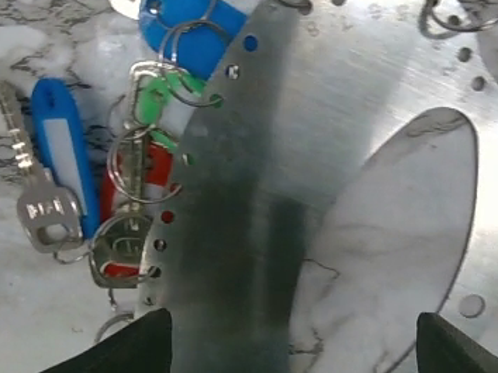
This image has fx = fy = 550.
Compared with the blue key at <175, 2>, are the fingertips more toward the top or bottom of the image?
bottom
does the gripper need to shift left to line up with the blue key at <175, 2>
yes
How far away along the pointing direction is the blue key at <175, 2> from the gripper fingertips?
around 7.3 centimeters
